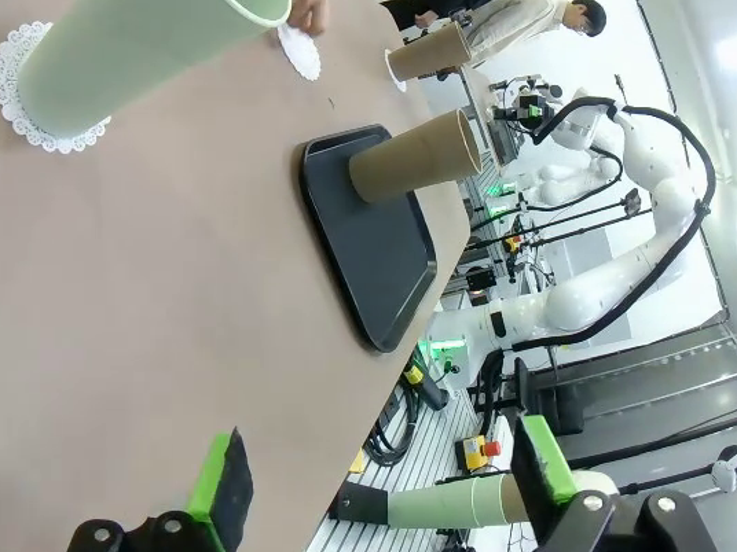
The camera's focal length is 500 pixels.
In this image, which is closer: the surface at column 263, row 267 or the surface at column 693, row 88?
the surface at column 263, row 267
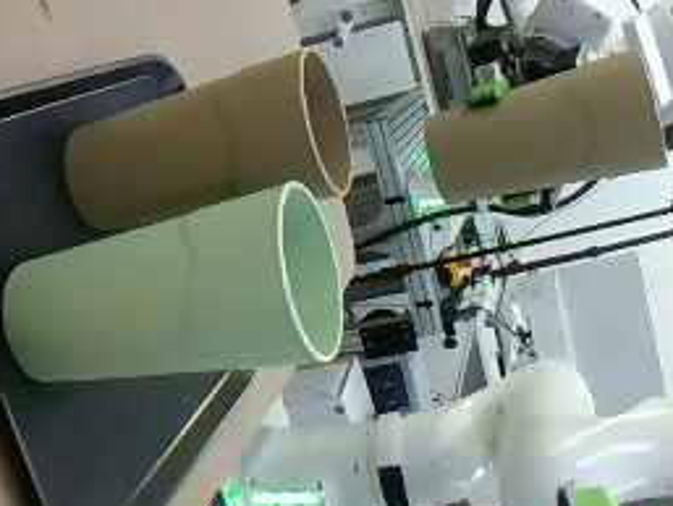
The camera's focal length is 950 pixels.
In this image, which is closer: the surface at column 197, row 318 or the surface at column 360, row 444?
the surface at column 197, row 318
